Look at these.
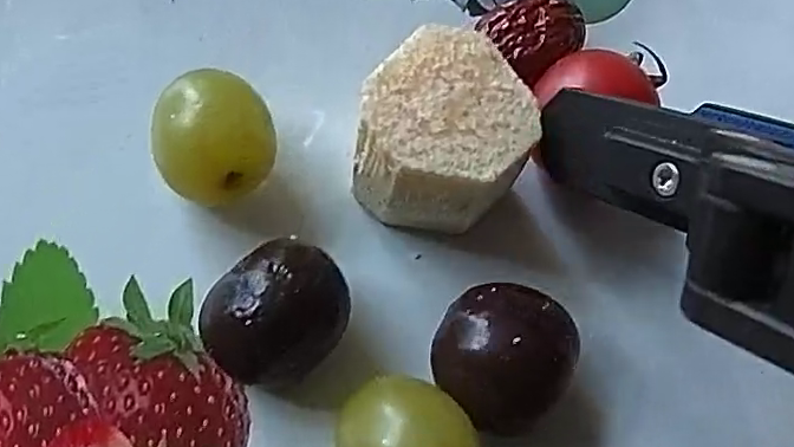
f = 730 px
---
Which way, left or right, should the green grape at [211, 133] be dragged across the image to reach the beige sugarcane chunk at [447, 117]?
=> right
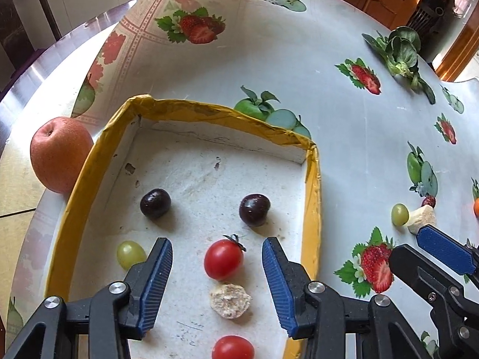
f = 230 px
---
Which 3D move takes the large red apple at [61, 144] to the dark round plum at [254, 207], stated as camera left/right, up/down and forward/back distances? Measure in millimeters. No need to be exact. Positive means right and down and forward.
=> (+165, +54, +24)
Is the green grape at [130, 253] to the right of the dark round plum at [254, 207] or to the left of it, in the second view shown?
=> left
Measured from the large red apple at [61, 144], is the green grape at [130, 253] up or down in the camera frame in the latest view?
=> down
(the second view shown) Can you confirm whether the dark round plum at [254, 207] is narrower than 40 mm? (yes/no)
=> Yes.
